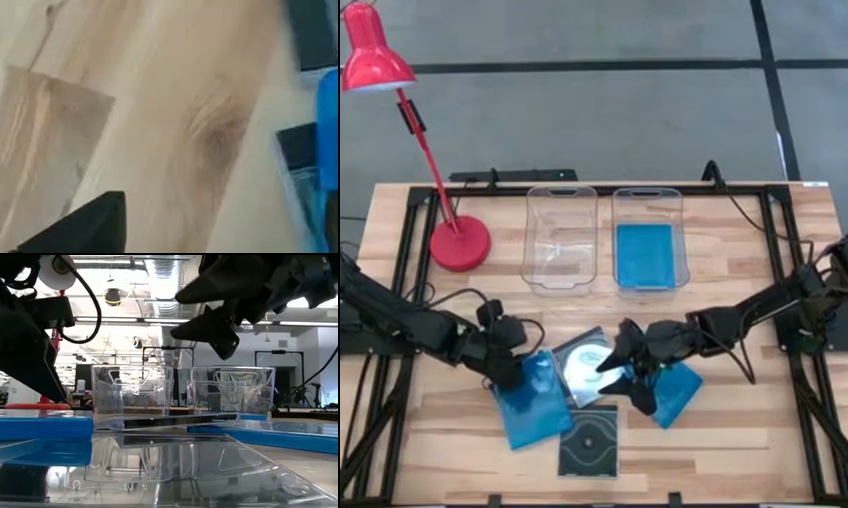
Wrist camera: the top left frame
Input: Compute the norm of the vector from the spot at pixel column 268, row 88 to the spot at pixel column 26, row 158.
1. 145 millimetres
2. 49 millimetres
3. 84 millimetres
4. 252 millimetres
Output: 3
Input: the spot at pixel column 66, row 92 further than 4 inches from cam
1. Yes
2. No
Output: 1
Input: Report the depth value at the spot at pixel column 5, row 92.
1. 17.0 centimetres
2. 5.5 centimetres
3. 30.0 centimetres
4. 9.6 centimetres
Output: 1
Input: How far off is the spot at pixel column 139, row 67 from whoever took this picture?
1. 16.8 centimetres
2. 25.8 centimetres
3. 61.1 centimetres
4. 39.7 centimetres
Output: 1
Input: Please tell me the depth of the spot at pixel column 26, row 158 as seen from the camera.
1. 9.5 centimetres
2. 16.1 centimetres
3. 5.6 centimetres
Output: 2
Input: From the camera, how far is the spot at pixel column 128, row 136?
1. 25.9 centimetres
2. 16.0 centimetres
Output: 2
